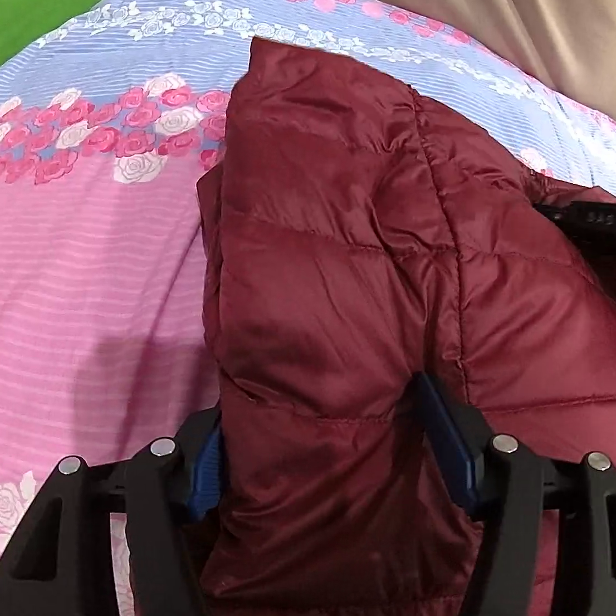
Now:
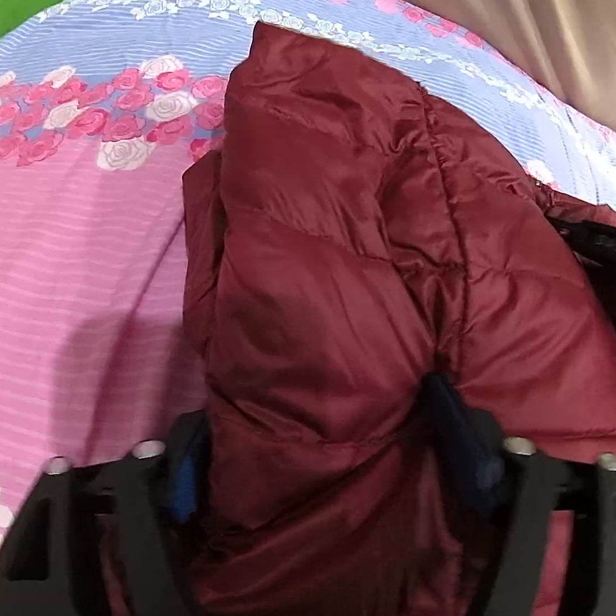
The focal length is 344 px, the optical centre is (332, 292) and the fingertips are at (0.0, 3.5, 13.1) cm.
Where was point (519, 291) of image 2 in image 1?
[508, 270]
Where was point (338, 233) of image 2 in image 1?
[326, 226]
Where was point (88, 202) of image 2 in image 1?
[109, 212]
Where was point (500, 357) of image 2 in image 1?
[498, 331]
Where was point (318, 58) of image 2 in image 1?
[312, 67]
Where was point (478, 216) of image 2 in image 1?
[467, 206]
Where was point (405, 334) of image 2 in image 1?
[393, 315]
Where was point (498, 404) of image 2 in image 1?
[500, 375]
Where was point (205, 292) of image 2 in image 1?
[216, 288]
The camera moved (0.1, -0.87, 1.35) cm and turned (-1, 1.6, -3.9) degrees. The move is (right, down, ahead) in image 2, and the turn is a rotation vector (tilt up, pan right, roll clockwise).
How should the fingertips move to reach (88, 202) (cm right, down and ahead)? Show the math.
In image 1: (109, 212)
Lens distortion: too large to triangulate
Estimated depth: about 13.7 cm
Right of the camera: about -12.4 cm
Down from the camera: about -4.5 cm
Offset = (right, down, depth) - fingertips = (-12.4, -4.5, 13.7) - (0.0, 3.5, 13.1) = (-12.4, -8.0, 0.6) cm
Would closing now pinch that exact spot? no
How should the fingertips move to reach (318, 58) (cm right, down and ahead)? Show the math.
In image 1: (312, 67)
Lens distortion: too large to triangulate
Estimated depth: about 15.2 cm
Right of the camera: about -0.7 cm
Down from the camera: about -12.5 cm
Offset = (right, down, depth) - fingertips = (-0.7, -12.5, 15.2) - (0.0, 3.5, 13.1) = (-0.7, -16.0, 2.1) cm
Would closing now pinch that exact spot? no
